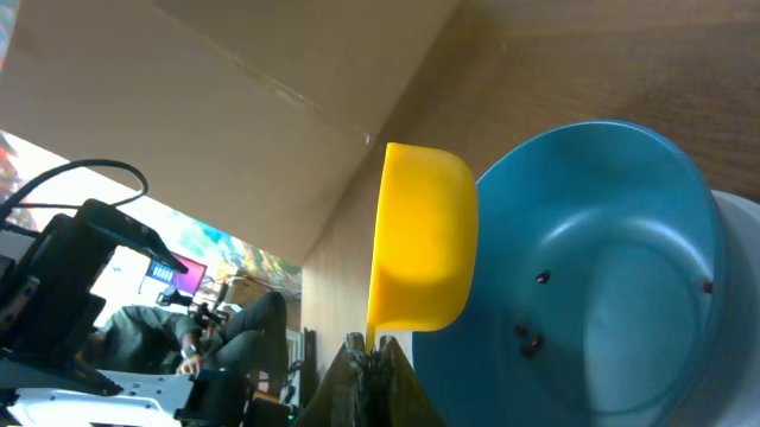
Next: overall length of the rounded yellow plastic scoop at column 425, row 227. Measure in meters.
about 0.053 meters
If I'm looking through this camera, how far away is the rounded yellow plastic scoop at column 425, row 227 (meters)?
about 0.103 meters
